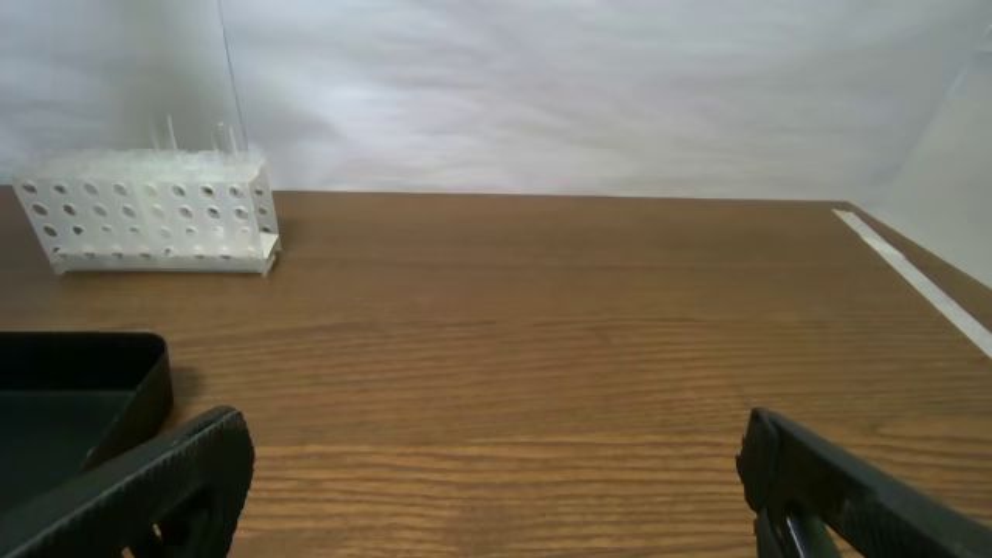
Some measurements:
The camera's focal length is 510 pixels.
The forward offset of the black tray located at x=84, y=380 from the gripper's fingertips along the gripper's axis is 14.1 cm.
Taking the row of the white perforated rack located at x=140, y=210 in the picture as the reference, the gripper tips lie below it.
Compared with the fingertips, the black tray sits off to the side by 26.5 cm left.
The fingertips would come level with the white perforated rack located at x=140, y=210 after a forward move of 28.9 cm.
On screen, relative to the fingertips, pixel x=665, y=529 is lower.
